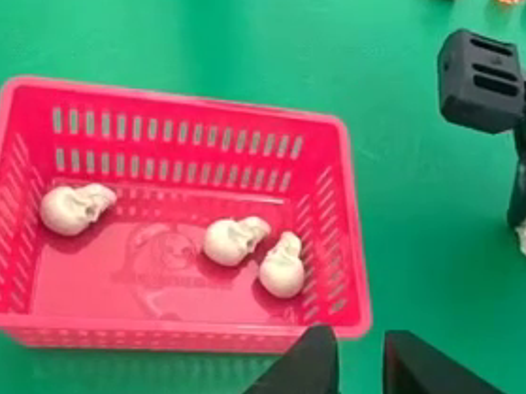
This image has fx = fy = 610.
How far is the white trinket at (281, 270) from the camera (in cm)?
30.5
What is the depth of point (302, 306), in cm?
29.9
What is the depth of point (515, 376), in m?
0.320
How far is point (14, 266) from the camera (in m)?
0.252
